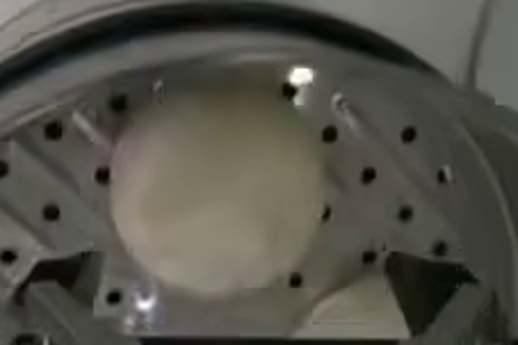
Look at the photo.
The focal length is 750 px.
need width of the baozi seen at 208,213
A rough figure will do. Tell me briefly.
Answer: Around 7 cm across.
